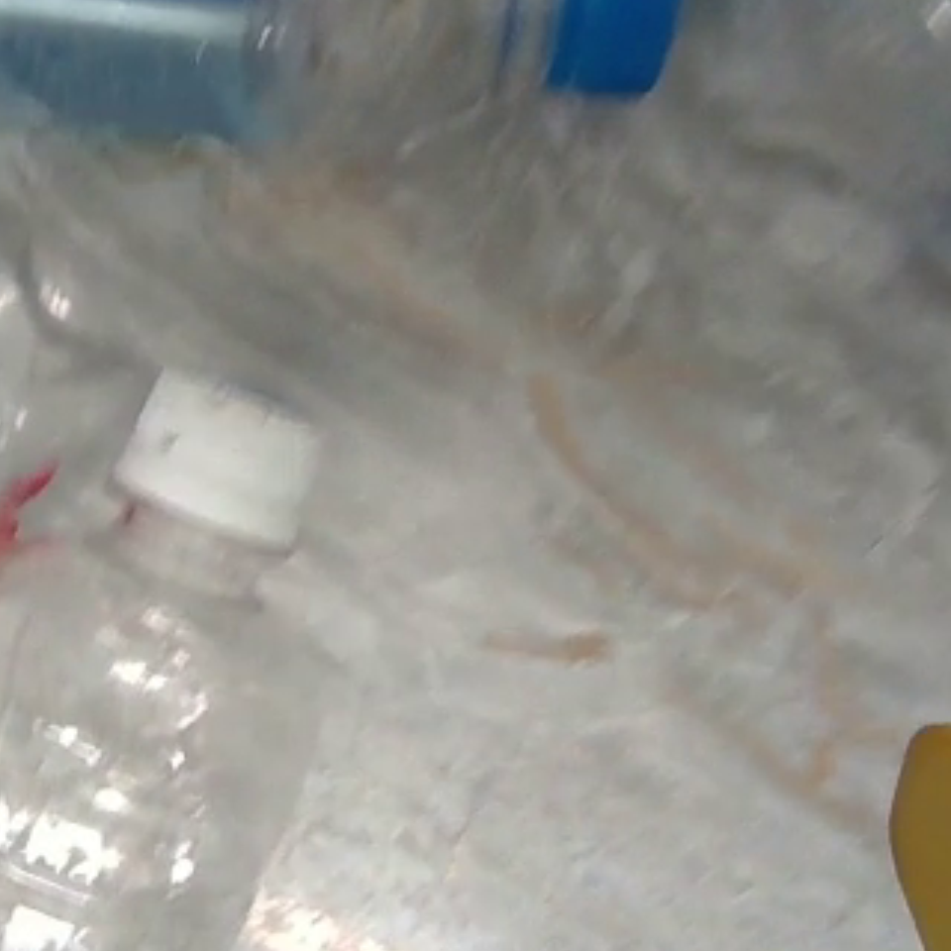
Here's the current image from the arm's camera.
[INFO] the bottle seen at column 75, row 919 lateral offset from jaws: left: 4.1 centimeters
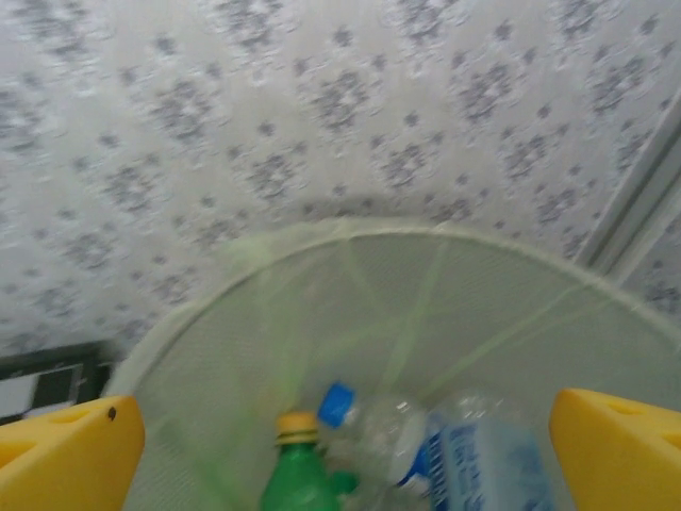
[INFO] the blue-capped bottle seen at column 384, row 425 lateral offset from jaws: right: 3.0 centimeters
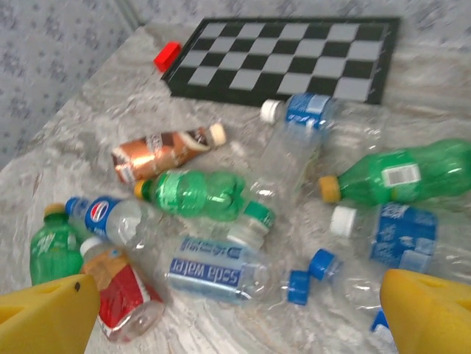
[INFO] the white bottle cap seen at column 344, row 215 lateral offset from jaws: right: 10.9 centimeters
